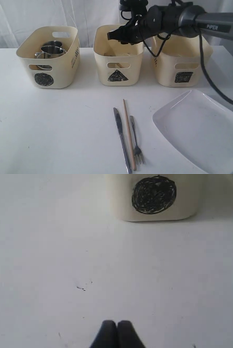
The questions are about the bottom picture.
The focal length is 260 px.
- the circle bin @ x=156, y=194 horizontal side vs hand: Right
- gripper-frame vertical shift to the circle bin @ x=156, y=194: Up: 4.6 cm
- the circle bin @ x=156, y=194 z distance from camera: 36.1 cm
